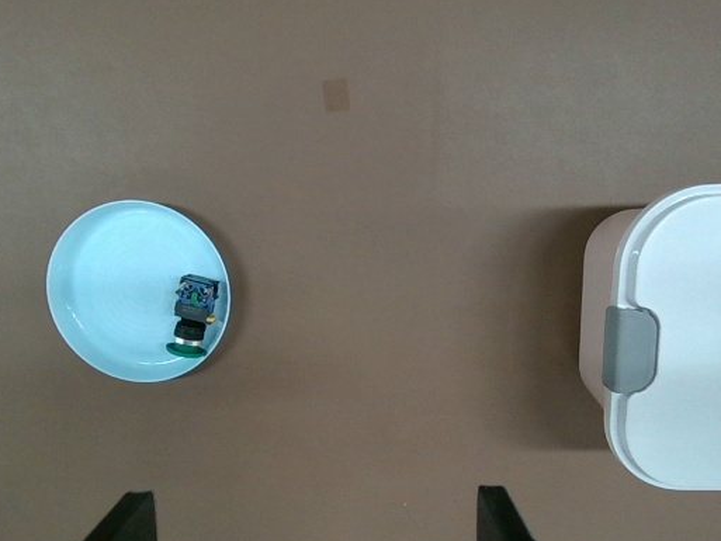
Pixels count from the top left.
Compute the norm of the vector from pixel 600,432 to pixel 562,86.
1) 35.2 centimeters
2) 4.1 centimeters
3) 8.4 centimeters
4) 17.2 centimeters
1) 35.2 centimeters

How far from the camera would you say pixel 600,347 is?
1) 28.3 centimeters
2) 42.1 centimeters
2) 42.1 centimeters

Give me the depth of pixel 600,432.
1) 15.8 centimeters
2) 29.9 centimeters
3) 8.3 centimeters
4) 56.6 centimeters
4) 56.6 centimeters

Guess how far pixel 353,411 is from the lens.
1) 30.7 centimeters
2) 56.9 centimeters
2) 56.9 centimeters

